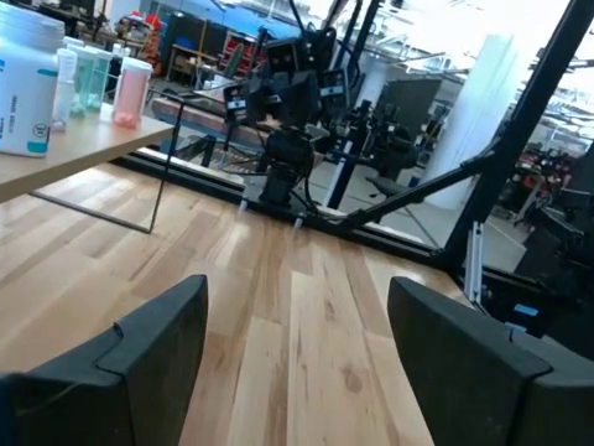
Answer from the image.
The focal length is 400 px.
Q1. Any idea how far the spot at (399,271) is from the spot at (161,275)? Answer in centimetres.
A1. roughly 42.9 centimetres

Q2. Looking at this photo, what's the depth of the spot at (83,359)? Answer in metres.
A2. Depth: 0.059 metres.

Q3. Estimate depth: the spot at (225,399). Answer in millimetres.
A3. About 312 millimetres.

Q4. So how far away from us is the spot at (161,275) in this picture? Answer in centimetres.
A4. The spot at (161,275) sits about 44.1 centimetres away.

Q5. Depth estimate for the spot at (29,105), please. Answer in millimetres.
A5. Its depth is about 228 millimetres.

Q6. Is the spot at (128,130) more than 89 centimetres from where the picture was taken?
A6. no

